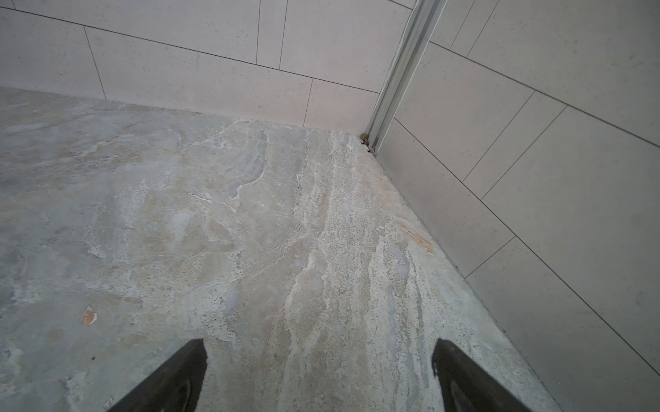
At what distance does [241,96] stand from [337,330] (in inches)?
15.22

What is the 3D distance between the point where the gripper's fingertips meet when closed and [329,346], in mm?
94

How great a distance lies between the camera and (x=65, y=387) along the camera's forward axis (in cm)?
12.7

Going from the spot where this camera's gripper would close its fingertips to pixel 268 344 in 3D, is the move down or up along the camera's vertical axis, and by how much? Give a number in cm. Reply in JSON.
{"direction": "down", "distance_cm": 3.6}

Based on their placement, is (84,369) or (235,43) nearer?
(84,369)

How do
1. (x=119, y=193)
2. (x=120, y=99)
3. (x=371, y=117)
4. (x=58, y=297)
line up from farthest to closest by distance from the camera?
(x=371, y=117)
(x=120, y=99)
(x=119, y=193)
(x=58, y=297)

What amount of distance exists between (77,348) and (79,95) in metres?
0.38

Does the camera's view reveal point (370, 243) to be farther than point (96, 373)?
Yes

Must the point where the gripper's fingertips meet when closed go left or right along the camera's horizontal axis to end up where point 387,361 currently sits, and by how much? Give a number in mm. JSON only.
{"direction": "right", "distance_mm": 54}

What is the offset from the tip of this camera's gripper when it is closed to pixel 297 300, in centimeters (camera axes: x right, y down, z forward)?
(-1.9, 1.6, 10.3)

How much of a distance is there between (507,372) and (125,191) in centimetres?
39.0

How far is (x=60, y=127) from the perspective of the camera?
270 mm

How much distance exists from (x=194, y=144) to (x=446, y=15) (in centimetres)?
42.5

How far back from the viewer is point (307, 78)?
16.24 inches

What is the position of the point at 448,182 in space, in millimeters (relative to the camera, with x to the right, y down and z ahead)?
(200, -51, 361)

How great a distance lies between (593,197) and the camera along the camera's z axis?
0.22m

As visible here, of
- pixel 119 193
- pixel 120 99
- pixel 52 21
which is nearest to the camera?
pixel 119 193

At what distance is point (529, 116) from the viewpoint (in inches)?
10.52

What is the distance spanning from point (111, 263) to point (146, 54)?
0.31 m

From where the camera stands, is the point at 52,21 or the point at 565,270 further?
the point at 52,21

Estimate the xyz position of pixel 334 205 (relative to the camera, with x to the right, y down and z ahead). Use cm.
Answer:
(1.8, -1.5, 29.8)

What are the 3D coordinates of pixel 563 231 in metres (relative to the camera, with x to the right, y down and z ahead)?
(0.253, 0.012, 0.241)

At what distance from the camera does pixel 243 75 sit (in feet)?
1.26

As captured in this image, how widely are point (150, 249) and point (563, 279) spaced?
1.316 feet

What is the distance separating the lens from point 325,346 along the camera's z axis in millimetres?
178

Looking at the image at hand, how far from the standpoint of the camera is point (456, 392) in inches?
3.11

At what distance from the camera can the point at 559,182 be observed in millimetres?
243
